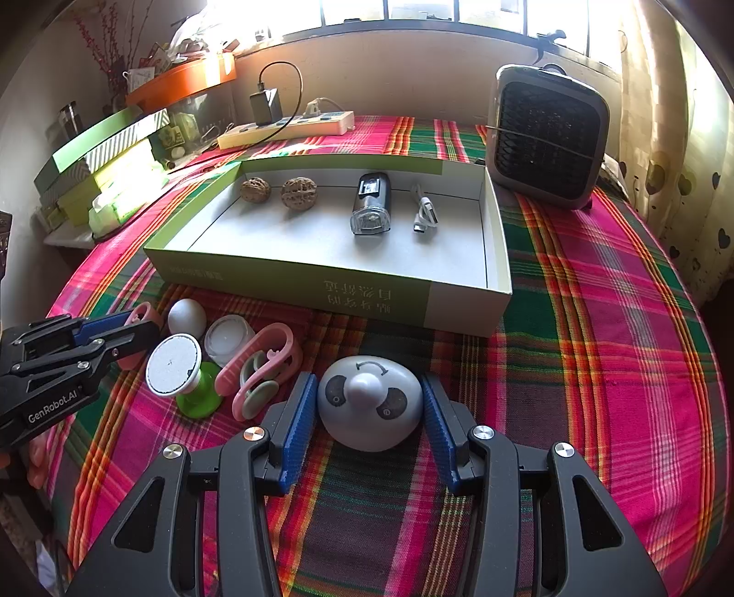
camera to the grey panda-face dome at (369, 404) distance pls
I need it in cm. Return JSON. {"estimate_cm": 10}
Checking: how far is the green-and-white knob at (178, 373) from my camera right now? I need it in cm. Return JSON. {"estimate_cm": 10}
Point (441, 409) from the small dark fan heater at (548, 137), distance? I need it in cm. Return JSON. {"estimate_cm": 24}
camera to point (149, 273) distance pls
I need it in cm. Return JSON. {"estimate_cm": 20}
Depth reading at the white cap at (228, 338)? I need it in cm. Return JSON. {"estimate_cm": 13}
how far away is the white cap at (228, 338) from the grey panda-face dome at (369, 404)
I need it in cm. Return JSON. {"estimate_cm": 8}
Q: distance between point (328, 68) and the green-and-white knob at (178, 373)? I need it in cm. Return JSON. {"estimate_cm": 64}
